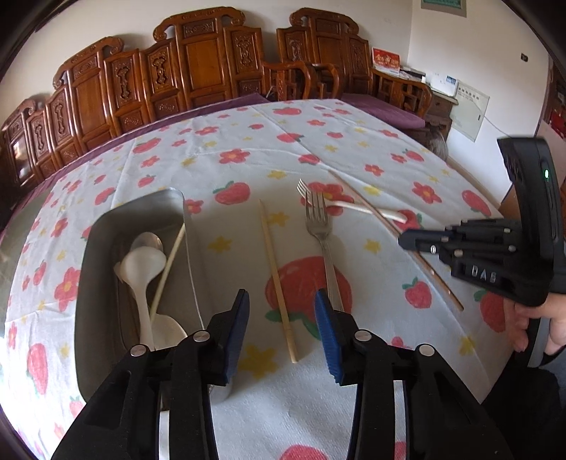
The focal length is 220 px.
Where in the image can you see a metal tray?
(92, 255)

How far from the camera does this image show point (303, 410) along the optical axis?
127mm

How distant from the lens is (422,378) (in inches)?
1.99

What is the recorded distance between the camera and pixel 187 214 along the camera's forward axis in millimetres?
196

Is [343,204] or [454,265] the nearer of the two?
[454,265]

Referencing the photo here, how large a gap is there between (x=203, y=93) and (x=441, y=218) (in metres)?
1.24

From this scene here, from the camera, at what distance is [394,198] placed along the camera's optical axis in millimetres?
282

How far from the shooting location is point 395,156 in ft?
1.22

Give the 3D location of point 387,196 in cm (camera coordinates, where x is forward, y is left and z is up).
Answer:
(28.5, -15.3, 6.5)

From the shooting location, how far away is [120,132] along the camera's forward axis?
858mm

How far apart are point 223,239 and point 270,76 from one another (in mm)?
1106

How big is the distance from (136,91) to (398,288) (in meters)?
1.39

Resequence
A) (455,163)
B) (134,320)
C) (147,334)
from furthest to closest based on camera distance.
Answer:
(455,163), (134,320), (147,334)

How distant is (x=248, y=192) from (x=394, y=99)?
1403 mm

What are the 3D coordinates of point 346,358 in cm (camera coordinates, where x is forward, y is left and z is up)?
(7.1, -2.4, -4.4)

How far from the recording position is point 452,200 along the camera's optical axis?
290 mm

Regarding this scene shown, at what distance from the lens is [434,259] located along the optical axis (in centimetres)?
21.4

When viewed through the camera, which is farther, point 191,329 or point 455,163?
point 455,163
